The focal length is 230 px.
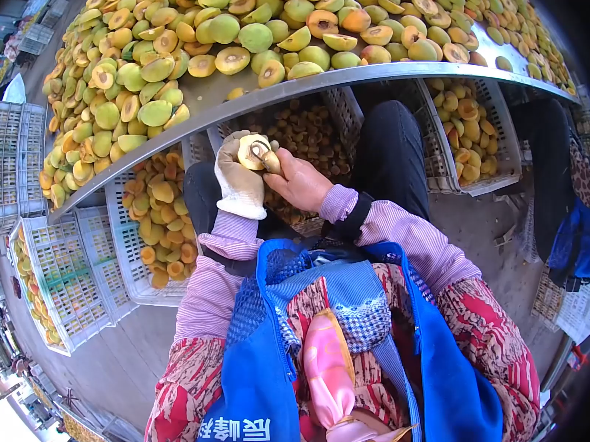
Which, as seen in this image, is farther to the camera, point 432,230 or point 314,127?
point 314,127

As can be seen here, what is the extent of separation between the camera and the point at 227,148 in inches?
11.92

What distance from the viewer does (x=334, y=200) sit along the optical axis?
0.283 m

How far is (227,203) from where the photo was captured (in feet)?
1.011

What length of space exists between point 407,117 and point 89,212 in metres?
1.074

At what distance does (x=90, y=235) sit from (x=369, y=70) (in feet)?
3.335

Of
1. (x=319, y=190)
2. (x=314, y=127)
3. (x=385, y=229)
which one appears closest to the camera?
(x=385, y=229)

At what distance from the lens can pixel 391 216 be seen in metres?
0.270

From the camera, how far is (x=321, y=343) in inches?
6.41

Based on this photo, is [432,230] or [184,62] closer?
[432,230]

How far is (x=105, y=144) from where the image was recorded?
0.346 metres

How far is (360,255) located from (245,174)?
20.0 cm

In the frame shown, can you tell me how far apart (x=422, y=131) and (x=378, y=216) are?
0.480 m

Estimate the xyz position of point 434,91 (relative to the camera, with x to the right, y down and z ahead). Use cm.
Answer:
(40.4, -36.4, 47.4)

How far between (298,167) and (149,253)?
653 mm

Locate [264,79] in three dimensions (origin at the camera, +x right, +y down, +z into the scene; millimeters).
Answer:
(-45, -239, 329)

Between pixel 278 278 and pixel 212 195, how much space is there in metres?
0.158

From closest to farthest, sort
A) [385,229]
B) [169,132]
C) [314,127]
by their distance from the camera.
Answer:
[385,229] → [169,132] → [314,127]

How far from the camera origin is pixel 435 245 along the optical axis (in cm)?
25.7

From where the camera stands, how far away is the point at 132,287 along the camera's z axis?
609 millimetres

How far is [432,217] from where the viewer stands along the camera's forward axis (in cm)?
75.9

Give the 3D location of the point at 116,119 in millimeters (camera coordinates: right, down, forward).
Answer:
(-370, -224, 337)

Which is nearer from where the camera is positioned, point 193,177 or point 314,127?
point 193,177
